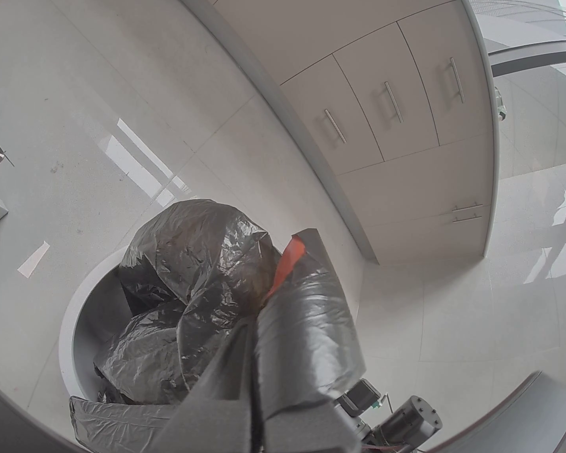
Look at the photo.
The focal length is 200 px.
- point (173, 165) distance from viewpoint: 43 cm
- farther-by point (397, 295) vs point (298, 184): 29 cm
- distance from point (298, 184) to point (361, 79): 46 cm
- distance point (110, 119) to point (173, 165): 18 cm
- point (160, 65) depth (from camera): 40 cm
